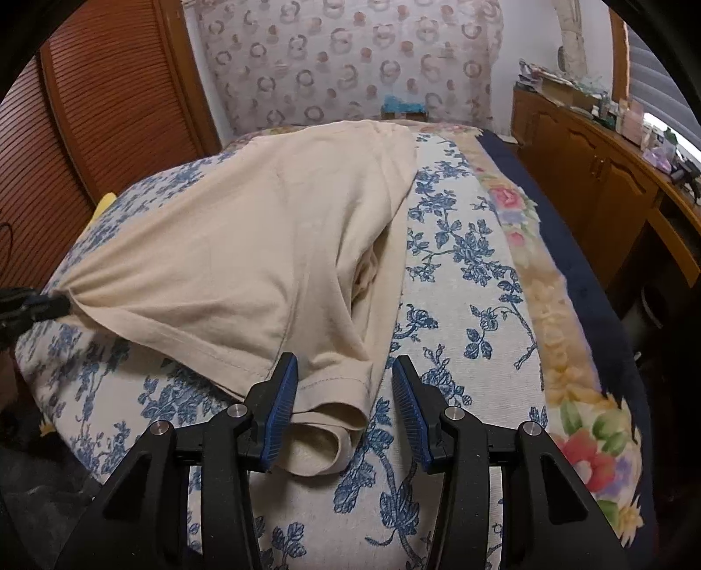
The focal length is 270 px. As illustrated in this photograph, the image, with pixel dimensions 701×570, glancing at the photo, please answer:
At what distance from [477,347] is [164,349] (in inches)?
6.57

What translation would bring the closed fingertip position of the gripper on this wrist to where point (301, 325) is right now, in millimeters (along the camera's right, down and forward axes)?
(-19, -21, -9)

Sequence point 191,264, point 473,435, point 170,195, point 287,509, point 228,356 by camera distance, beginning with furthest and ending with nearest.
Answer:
point 170,195 > point 191,264 > point 228,356 > point 287,509 > point 473,435

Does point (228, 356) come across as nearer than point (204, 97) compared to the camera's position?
Yes

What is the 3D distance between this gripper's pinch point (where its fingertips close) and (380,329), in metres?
0.026

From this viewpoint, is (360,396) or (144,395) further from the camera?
(144,395)

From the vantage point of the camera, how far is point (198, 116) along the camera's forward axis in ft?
3.633

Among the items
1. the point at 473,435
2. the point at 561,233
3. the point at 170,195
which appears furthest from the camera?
the point at 561,233

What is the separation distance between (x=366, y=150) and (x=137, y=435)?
0.300m

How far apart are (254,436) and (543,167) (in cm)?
189.3

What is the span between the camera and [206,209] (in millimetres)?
197

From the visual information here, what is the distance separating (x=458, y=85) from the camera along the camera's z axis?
1.396 m

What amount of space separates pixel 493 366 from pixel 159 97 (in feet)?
4.913

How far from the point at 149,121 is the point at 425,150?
123.7 cm

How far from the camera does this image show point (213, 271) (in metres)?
0.144

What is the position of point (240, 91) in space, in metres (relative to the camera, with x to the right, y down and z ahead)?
(-0.834, -1.626, 1.655)

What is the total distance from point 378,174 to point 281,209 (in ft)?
0.289

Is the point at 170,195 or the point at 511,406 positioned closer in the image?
the point at 511,406

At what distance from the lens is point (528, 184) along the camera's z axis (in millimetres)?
708

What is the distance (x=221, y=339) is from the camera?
0.407ft

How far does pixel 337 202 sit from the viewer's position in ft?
0.545

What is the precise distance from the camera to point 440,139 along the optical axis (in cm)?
31.9

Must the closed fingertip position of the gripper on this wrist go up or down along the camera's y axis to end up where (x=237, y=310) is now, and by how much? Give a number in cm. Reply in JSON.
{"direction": "up", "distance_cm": 2.7}

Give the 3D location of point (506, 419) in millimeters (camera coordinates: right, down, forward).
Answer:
(77, 61, 99)

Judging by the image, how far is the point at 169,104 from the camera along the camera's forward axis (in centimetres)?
87.6

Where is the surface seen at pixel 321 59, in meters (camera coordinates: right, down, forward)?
(-0.152, -1.687, 1.437)

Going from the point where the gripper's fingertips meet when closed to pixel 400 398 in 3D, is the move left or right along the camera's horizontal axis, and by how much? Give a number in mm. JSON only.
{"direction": "right", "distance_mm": 23}
